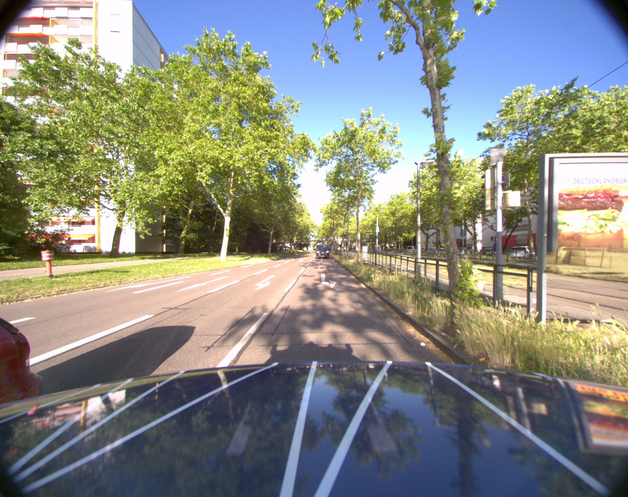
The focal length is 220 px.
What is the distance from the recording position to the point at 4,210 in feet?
44.1

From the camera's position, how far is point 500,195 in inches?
214

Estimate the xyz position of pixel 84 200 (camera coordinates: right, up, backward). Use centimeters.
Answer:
(-1605, 353, -1536)

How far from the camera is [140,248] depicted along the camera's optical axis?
35.9 m

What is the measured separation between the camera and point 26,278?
416 inches

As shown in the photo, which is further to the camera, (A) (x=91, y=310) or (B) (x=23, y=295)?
(B) (x=23, y=295)

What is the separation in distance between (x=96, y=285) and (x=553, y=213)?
1513 centimetres

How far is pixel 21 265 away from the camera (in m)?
13.4

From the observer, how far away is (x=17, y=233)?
1386cm

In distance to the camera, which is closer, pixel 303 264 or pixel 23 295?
pixel 23 295

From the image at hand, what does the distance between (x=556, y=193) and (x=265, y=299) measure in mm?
7323

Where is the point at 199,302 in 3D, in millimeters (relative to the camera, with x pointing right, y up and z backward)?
(-3941, -1762, -7505)

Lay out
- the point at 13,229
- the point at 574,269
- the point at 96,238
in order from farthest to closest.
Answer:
1. the point at 96,238
2. the point at 13,229
3. the point at 574,269

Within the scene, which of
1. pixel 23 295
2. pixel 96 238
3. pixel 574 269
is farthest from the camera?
pixel 96 238

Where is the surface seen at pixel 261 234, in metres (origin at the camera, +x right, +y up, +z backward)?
(-13.90, 4.37, -56.80)

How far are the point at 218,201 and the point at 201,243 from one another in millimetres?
12889

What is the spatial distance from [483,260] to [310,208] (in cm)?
6418

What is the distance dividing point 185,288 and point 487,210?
1171 centimetres

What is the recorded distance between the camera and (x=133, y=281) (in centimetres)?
1148

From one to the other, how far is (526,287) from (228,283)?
11.4 metres

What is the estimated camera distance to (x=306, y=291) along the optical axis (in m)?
8.92

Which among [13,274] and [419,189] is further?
[13,274]

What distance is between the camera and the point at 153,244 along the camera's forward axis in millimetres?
39159
